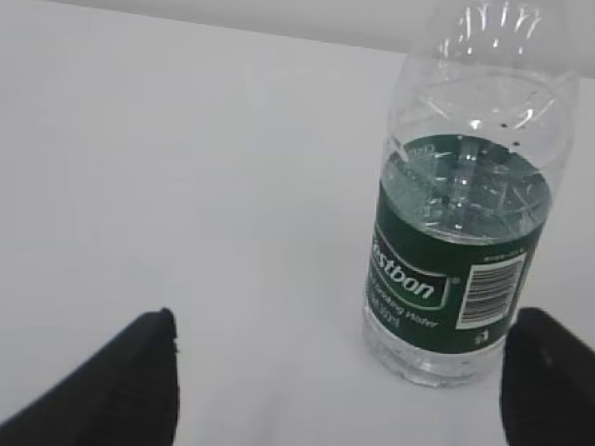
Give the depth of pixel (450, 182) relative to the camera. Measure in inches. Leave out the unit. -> 7.6
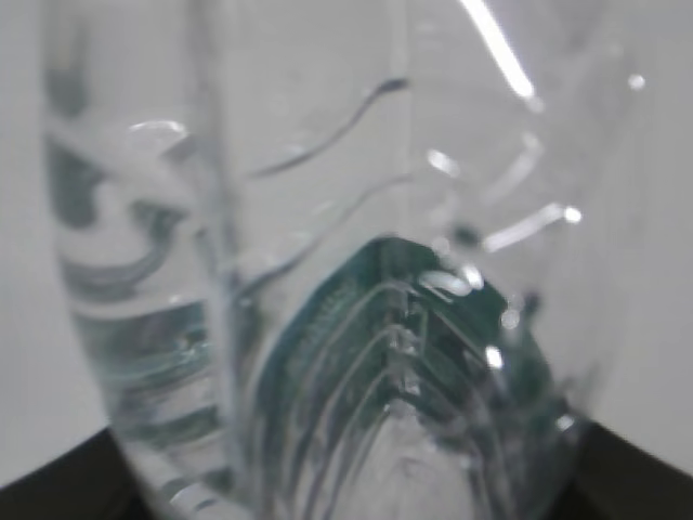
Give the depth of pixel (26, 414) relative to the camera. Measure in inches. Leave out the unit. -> 10.5
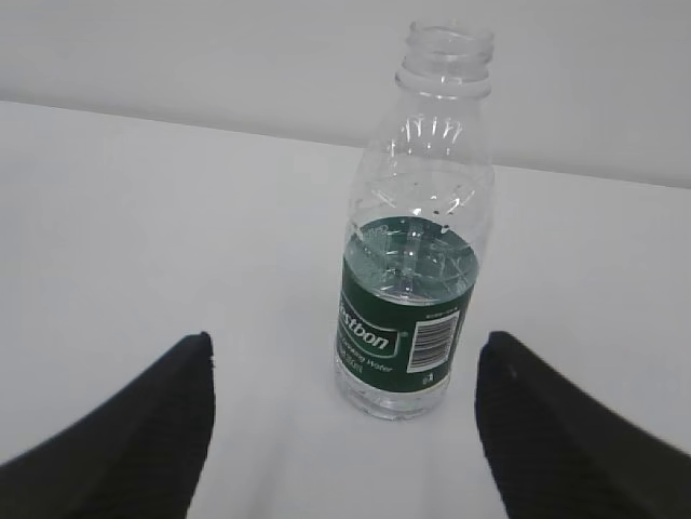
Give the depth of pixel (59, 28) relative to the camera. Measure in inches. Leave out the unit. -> 19.8
